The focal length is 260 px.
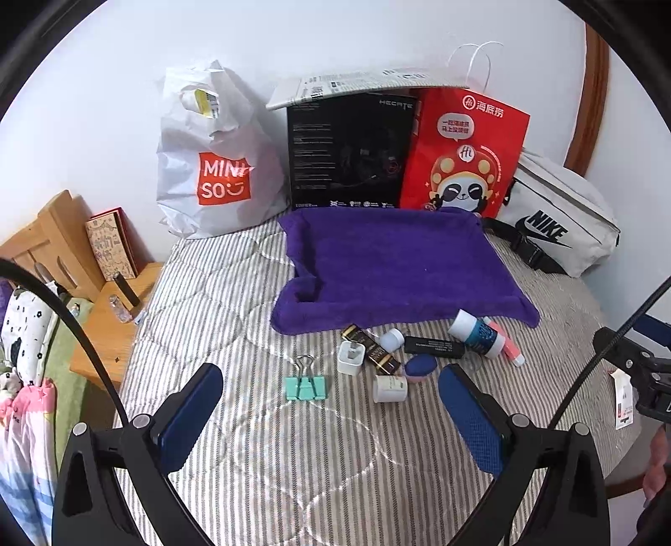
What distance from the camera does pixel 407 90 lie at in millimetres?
315

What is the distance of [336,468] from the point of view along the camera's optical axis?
20.8 cm

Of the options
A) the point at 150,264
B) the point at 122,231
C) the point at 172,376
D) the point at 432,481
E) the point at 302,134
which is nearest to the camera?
the point at 432,481

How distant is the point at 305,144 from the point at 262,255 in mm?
199

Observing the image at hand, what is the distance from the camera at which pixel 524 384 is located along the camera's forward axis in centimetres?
25.7

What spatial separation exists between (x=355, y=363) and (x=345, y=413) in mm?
55

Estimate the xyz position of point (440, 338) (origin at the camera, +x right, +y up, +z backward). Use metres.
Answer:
(0.141, -0.061, -0.307)

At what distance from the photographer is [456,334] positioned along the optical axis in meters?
0.291

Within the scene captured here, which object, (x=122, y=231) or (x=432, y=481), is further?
(x=122, y=231)

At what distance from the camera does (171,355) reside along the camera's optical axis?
0.925 feet

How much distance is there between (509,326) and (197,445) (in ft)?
1.434

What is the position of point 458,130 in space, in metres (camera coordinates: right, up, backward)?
(0.218, 0.275, -0.338)

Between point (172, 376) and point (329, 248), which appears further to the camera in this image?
point (329, 248)

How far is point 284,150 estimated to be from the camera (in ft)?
1.310

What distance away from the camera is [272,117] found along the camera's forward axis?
14.31 inches

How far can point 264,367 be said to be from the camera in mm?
280

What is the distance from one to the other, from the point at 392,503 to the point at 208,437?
20.1cm

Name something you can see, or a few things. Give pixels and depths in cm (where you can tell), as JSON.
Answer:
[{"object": "striped quilted bed", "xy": [260, 454], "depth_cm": 21.5}, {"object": "white Nike pouch", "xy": [558, 223]}, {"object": "red panda bag", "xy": [461, 160], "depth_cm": 37.8}, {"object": "black box", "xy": [348, 156], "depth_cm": 39.5}, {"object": "teal binder clip", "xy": [305, 385], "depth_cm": 25.4}, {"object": "Miniso bag", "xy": [210, 168], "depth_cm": 32.4}]
